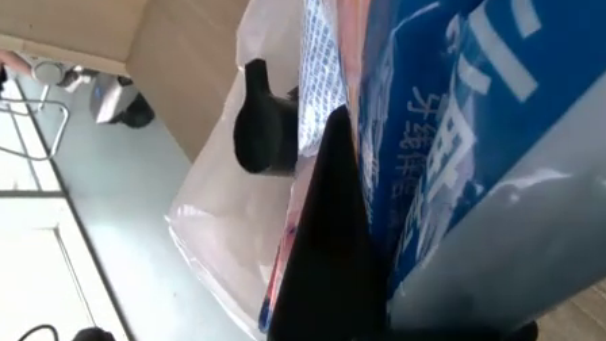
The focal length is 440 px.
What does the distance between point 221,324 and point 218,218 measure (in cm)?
137.8

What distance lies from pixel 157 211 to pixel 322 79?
6.311 ft

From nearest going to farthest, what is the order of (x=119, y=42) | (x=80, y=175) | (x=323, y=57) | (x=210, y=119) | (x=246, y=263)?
1. (x=323, y=57)
2. (x=246, y=263)
3. (x=210, y=119)
4. (x=119, y=42)
5. (x=80, y=175)

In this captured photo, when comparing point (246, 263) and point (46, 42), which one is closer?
point (246, 263)

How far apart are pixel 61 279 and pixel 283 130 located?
2.663m

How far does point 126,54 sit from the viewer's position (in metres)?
0.584

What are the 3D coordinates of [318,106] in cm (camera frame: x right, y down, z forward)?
(0.5, -1.9, 13.0)

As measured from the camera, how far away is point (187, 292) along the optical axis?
5.669 feet

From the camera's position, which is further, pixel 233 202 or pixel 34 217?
pixel 34 217

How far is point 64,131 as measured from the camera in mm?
2794

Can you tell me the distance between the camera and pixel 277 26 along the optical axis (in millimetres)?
314

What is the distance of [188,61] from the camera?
0.480m

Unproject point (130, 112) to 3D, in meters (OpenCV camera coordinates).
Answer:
(-0.737, -0.251, 1.932)

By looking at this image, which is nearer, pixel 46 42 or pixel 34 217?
pixel 46 42

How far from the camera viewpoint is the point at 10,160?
2.743 meters

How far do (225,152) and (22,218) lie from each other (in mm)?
2706

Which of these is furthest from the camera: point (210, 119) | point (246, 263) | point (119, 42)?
point (119, 42)

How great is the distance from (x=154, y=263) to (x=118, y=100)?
0.682 m

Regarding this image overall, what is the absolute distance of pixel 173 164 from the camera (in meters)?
1.887

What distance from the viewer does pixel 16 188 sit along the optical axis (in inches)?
102.98

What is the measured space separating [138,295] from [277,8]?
1914mm

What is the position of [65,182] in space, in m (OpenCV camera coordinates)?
(-1.396, 0.062, 2.697)

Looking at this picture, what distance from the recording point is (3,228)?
254.2 centimetres
